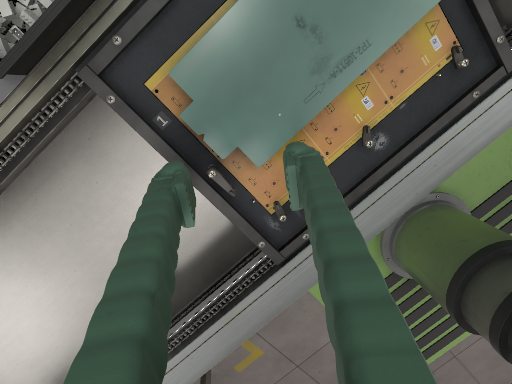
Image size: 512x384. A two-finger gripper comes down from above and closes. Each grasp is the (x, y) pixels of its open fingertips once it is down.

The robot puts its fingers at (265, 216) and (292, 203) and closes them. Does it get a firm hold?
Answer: Yes

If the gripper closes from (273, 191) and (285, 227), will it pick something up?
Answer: Yes

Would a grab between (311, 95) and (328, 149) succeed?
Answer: No

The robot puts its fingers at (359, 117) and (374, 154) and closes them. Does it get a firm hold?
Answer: Yes

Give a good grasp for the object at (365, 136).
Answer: [[357, 158], [377, 113]]

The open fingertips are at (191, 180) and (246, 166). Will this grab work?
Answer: Yes

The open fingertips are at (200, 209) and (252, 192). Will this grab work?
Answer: No

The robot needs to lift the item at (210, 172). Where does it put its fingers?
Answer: [[208, 188], [234, 168]]

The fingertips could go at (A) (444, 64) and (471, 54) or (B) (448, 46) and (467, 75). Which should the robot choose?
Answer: A

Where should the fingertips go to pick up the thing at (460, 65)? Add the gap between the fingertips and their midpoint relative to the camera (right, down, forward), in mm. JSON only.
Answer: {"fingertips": [[440, 68], [474, 45]], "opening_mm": 35, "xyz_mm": [186, -124, 283]}

